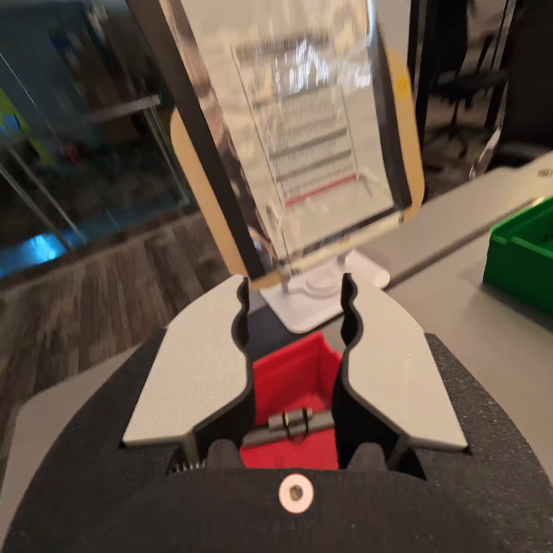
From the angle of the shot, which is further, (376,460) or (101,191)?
(101,191)

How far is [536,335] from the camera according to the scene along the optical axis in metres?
0.373

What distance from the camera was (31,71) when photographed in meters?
4.356

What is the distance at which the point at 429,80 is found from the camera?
218.0cm

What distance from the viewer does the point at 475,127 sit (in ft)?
9.132

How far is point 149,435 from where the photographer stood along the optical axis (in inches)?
2.44

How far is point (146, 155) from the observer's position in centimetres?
500.2

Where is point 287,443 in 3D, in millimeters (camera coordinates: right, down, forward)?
(15, 212, 340)

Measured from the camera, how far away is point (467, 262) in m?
0.515

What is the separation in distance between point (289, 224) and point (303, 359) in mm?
177

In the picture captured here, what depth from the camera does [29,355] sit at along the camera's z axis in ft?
5.737

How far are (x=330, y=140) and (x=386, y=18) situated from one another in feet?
18.594

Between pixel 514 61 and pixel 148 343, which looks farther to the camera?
pixel 514 61

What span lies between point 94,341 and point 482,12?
4093 mm

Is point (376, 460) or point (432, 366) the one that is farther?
point (432, 366)

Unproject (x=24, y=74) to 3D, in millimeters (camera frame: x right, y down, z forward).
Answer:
(-3353, -2688, 4341)

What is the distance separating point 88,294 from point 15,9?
4441 mm
